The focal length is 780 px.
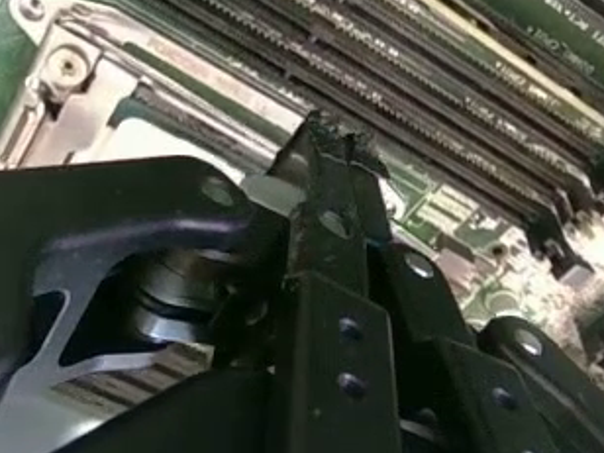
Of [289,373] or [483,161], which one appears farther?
[483,161]

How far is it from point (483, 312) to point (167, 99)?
102 mm

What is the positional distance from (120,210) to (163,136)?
3.21 inches

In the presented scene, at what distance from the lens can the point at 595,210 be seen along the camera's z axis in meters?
0.18

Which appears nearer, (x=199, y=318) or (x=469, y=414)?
(x=469, y=414)

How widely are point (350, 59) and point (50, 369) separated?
99 mm

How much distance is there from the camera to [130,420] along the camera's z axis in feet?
0.24

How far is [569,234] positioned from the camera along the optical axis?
181mm

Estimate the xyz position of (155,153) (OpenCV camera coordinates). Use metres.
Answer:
(-0.033, -0.017, 0.177)

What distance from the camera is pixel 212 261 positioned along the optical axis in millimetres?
106

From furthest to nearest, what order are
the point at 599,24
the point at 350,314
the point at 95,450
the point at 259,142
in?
the point at 259,142 → the point at 599,24 → the point at 350,314 → the point at 95,450

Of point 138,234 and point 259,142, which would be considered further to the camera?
point 259,142

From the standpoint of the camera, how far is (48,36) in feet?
0.53

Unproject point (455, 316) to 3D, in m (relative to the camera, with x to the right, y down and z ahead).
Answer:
(0.023, 0.013, 0.116)

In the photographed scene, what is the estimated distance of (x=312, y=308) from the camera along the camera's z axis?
9.2cm

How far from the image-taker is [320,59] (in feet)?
0.56

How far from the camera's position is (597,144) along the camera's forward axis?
17.8 cm

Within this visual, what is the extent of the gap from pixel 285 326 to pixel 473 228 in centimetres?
11.5

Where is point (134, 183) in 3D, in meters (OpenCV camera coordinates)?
(-0.022, -0.006, 0.101)

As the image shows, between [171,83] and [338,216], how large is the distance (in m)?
0.07

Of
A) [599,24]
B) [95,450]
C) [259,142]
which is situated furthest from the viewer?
[259,142]

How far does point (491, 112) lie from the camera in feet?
0.58

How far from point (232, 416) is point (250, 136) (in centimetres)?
10.6
